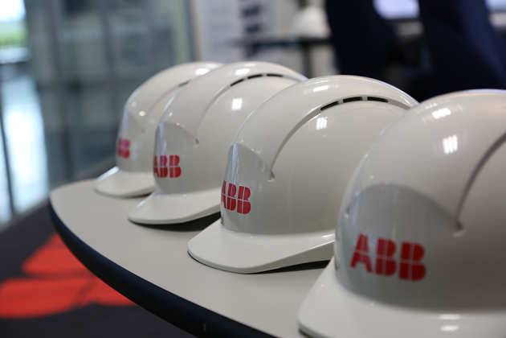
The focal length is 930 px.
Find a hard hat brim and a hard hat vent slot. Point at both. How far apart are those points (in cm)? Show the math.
Hard hat brim: at (257, 249), depth ≈ 87.6 cm
Hard hat vent slot: at (360, 99), depth ≈ 90.2 cm
Offset in the image plane ≈ 17.5 cm
Depth offset = 90.2 − 87.6 = 2.6 cm
Straight-line distance = √(offset in the image plane² + depth offset²) = √(17.5² + 2.6²) = 17.7 cm
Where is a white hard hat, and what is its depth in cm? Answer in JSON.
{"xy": [295, 172], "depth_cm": 87.1}
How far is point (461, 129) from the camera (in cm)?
72.1
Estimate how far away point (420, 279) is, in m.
0.721
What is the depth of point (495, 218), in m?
0.710
